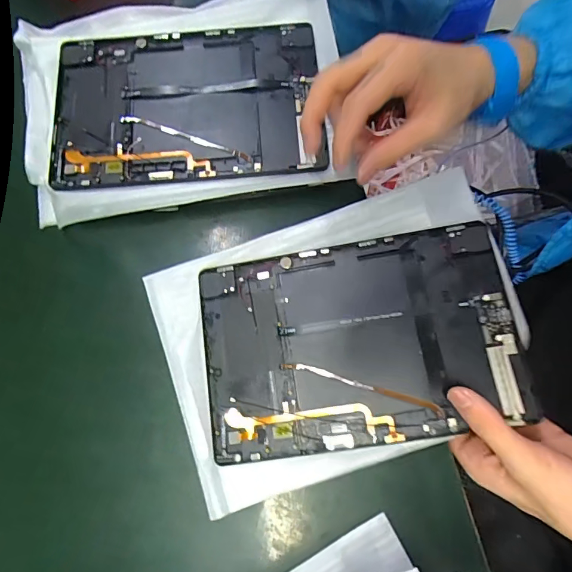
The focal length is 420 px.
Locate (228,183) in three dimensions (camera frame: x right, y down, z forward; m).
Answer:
(-0.048, -0.086, 0.349)

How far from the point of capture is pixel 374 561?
0.292 metres

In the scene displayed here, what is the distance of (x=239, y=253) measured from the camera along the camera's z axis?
0.355 m

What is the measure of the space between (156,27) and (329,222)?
246 millimetres

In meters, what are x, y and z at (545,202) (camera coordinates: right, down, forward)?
(0.377, -0.121, 0.605)

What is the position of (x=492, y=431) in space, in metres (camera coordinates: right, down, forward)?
(0.134, 0.094, 0.271)

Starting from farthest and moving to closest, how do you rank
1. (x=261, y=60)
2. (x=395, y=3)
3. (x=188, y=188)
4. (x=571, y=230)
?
(x=395, y=3) > (x=261, y=60) > (x=188, y=188) > (x=571, y=230)

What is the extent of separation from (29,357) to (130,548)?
165 mm

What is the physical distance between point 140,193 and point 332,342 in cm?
19.9

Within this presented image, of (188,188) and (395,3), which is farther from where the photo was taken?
(395,3)

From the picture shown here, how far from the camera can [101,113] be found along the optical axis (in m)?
0.365

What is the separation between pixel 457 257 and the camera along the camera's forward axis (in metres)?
0.331

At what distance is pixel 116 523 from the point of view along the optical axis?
12.09 inches

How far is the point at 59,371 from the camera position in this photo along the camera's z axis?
33.1 centimetres

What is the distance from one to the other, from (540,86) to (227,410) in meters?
0.334

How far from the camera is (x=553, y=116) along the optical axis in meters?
0.324

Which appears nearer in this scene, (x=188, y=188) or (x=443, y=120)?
(x=443, y=120)

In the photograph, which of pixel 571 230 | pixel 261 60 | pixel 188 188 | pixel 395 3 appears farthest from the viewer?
pixel 395 3

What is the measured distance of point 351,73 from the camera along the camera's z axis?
0.281 metres

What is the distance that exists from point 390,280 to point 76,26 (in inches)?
15.10

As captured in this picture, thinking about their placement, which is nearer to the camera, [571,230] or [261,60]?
[571,230]

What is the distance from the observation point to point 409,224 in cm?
34.7

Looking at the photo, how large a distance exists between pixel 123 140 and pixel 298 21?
20.2cm
